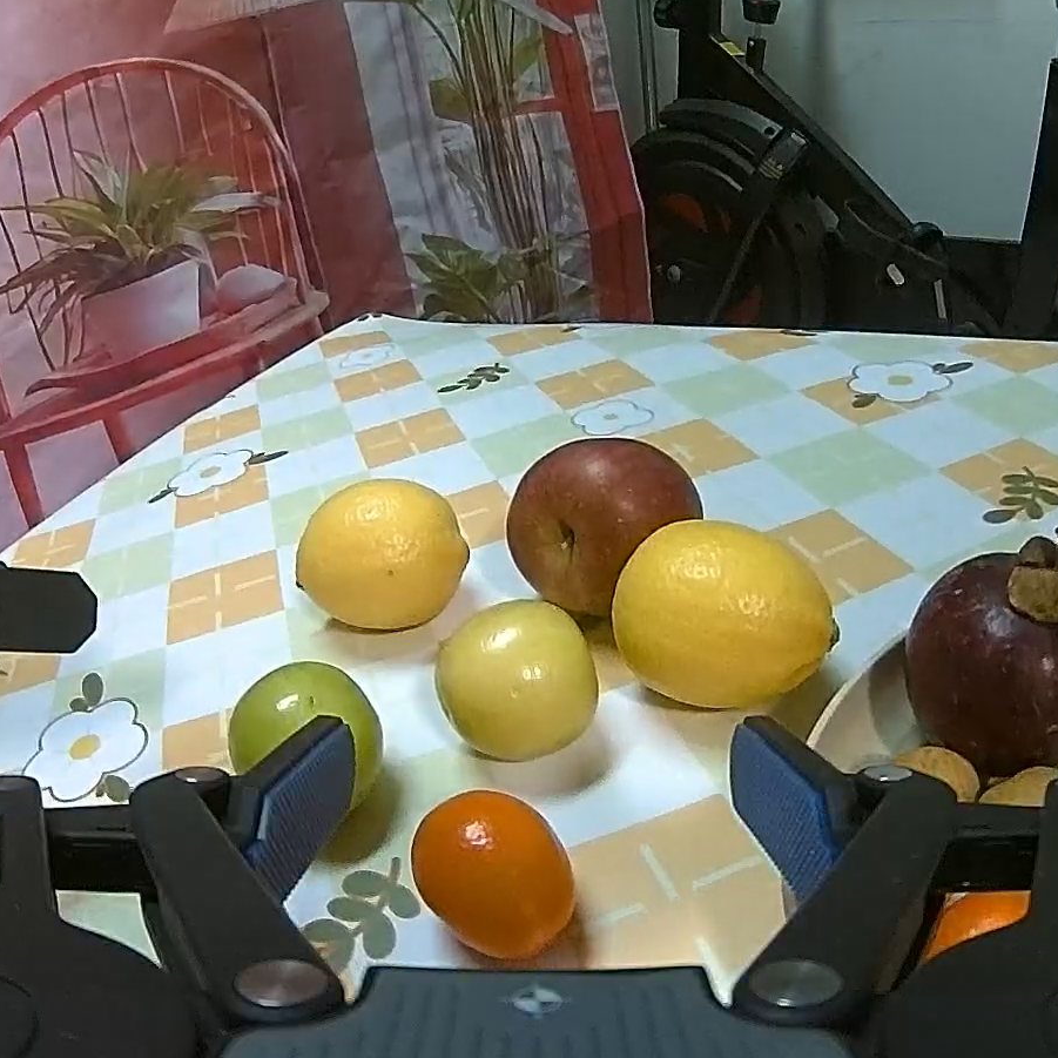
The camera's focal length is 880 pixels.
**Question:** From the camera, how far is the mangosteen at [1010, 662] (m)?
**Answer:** 0.181 m.

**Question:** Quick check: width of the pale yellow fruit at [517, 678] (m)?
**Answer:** 0.045 m.

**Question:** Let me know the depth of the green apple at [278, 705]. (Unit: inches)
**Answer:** 9.2 in.

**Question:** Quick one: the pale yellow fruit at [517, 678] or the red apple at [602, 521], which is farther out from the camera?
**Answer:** The red apple.

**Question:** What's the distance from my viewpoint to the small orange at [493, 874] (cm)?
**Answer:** 18.9 cm.

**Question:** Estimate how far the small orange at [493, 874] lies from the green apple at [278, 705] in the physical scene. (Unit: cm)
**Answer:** 8.2 cm.

